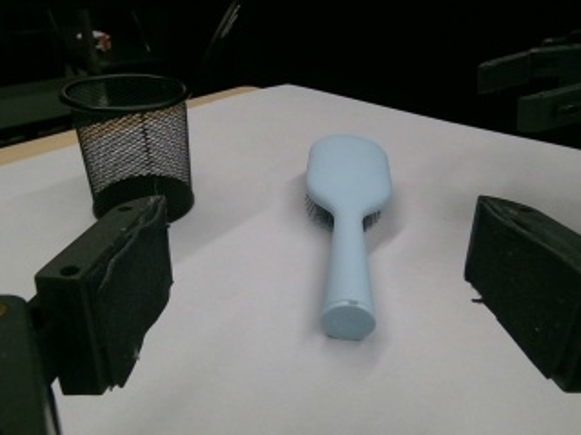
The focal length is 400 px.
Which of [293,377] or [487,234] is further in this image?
[293,377]

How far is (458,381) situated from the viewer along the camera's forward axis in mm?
211

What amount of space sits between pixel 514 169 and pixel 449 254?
8.68 inches

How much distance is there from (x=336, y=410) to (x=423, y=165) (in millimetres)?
323

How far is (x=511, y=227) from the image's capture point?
0.086 meters

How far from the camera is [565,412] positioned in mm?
198

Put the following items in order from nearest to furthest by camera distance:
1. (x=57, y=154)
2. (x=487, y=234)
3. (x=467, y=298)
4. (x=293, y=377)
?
(x=487, y=234)
(x=293, y=377)
(x=467, y=298)
(x=57, y=154)

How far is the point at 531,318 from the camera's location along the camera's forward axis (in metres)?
0.082

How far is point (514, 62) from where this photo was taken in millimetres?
308

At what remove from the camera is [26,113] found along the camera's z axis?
1560mm

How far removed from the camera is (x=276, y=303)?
25.2 cm

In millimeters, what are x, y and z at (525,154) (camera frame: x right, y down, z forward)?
(298, -79, 494)

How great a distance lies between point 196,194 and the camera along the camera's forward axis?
0.363m

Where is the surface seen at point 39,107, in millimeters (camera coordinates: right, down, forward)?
(-1015, -444, 1588)

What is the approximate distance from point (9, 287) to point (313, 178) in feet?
0.732

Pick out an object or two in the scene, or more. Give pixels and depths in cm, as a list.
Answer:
- hairbrush (347, 191): 30.4 cm

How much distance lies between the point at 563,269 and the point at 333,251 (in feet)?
0.616

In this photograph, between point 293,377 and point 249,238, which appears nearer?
point 293,377
